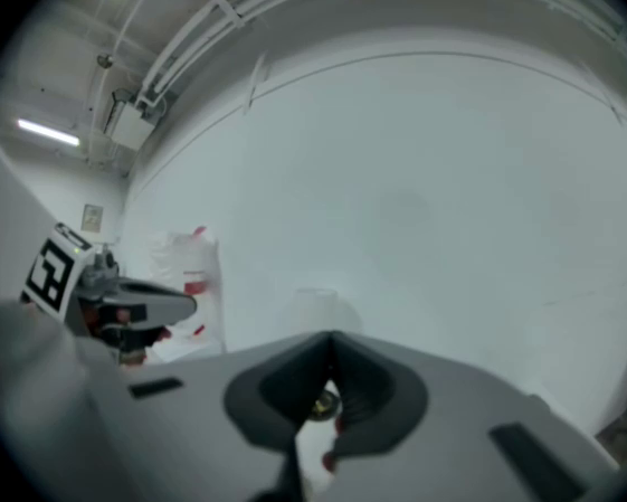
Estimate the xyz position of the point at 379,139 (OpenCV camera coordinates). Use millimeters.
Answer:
(218, -382, 481)

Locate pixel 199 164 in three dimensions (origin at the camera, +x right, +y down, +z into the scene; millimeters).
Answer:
(-800, -588, 984)

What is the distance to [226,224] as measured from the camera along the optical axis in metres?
0.77

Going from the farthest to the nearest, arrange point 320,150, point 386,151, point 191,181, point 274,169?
point 191,181, point 274,169, point 320,150, point 386,151

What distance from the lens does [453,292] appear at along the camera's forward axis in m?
0.36

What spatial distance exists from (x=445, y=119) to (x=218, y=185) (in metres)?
1.07

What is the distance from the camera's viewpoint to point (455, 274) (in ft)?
1.20

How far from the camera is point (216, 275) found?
2.523 feet

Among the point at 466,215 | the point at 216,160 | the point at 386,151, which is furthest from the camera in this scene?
the point at 216,160

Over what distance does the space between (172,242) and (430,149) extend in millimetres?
1022

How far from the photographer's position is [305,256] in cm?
56.7

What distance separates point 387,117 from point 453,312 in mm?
672

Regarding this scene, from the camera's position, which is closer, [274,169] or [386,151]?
[386,151]

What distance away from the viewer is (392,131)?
462mm

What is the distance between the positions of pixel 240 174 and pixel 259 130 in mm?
258

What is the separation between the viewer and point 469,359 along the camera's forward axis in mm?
316

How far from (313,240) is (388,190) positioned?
28.7 cm

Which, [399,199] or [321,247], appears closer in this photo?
[399,199]

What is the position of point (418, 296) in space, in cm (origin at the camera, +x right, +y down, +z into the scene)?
(28.9, 12.9, 40.6)

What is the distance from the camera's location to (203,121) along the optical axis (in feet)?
3.62

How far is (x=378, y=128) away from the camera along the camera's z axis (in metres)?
0.48

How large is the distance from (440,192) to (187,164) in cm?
162.8

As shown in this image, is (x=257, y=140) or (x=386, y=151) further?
(x=257, y=140)
